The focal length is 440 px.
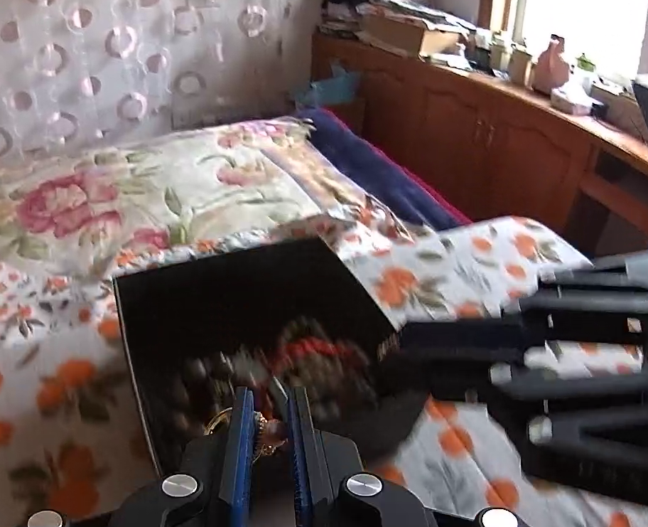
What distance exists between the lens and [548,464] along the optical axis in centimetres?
9.9

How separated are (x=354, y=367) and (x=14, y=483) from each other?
0.19 metres

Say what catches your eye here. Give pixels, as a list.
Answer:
- small ornament (276, 436)

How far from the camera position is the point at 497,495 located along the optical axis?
0.20 meters

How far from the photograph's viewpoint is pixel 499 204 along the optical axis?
1.47 metres

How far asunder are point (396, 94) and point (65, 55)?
4.646ft

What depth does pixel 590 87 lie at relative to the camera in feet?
4.41

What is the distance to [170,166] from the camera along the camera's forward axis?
1.07m

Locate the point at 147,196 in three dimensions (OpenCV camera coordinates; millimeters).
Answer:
(-405, -160, 947)

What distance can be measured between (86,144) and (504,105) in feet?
5.71

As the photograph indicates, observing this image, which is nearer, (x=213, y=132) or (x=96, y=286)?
(x=96, y=286)

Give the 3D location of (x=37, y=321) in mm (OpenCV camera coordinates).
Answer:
(-428, 83, 550)

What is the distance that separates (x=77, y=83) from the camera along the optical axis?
1569 mm

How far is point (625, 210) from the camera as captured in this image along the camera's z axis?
1054 millimetres

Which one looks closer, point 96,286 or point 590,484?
point 590,484

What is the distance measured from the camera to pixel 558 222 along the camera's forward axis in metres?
1.28

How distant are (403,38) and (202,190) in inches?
45.80

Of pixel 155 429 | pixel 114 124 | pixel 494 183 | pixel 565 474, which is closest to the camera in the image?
pixel 565 474
